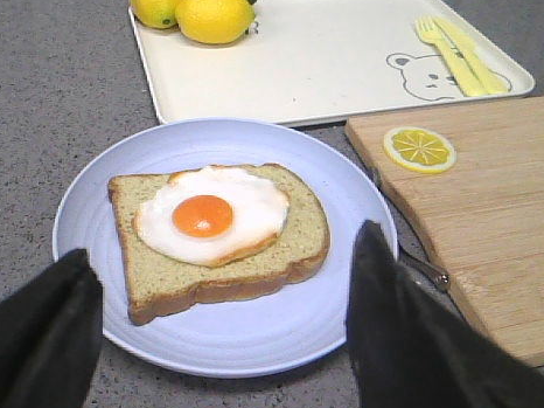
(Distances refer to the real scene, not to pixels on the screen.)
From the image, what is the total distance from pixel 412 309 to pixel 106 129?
0.435 meters

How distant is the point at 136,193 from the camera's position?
0.398 meters

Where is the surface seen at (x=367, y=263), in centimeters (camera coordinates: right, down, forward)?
(1.8, 1.1, 11.2)

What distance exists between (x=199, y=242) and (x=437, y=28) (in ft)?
1.445

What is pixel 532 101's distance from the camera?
547 millimetres

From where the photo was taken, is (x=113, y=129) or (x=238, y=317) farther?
(x=113, y=129)

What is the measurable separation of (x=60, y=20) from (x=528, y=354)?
0.555 m

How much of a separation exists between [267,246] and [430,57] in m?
0.355

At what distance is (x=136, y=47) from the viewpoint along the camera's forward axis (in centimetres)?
59.3

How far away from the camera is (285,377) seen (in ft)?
1.119

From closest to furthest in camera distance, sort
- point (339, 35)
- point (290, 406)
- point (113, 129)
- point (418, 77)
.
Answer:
point (290, 406)
point (113, 129)
point (418, 77)
point (339, 35)

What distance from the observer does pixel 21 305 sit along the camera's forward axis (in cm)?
8.6

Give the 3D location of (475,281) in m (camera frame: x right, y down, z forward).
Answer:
(0.130, 0.049, 0.383)

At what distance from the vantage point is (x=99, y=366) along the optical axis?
331mm

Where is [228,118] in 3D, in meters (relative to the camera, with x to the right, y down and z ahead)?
(-0.035, -0.069, 0.459)

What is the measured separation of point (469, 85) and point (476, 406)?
1.775 ft

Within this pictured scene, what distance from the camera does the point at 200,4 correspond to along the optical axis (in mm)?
569

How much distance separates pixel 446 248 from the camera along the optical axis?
0.402m

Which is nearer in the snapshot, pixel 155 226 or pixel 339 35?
pixel 155 226

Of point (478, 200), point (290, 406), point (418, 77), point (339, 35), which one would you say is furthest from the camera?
point (339, 35)

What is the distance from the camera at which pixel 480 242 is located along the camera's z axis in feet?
1.341

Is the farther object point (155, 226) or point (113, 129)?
point (113, 129)

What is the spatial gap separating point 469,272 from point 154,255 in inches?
8.05
